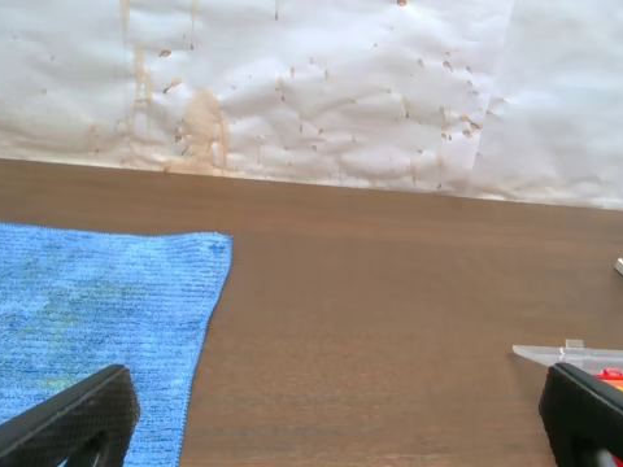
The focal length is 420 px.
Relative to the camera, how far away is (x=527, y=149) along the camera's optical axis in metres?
0.608

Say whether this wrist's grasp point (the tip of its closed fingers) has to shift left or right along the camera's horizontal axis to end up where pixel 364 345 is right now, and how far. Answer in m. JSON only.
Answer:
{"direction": "right", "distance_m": 0.040}

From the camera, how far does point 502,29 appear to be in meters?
0.535

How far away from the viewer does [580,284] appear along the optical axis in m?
0.455

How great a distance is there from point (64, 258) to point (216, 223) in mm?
157

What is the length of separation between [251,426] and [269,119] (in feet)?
1.371

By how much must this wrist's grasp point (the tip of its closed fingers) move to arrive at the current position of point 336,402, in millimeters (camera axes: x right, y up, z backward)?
(14, -84, -200)

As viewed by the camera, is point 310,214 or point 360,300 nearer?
point 360,300

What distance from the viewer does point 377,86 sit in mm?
564

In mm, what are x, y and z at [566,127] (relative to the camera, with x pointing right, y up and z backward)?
(373, 154, -596)

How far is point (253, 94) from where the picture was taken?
1.859ft

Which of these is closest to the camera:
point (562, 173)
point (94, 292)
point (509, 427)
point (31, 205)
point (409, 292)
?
point (509, 427)

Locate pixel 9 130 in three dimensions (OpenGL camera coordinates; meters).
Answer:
(-0.404, 0.138, -0.577)

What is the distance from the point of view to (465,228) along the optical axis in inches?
21.47

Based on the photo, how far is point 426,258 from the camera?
1.549ft

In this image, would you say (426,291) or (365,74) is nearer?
(426,291)

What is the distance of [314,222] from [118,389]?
0.432m

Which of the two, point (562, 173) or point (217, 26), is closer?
point (217, 26)

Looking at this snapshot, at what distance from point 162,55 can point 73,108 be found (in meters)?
0.142

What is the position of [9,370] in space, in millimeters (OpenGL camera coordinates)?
(-203, -92, -289)

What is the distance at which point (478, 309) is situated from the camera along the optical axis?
402 millimetres

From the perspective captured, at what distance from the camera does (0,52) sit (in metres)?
0.532

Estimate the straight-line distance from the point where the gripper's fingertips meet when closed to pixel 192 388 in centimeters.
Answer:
22.9

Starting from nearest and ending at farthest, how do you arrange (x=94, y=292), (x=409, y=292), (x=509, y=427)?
1. (x=509, y=427)
2. (x=94, y=292)
3. (x=409, y=292)

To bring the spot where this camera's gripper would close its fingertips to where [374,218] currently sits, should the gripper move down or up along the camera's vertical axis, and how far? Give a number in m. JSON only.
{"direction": "up", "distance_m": 0.055}

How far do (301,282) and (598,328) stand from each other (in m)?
0.291

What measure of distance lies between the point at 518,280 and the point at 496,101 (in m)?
0.269
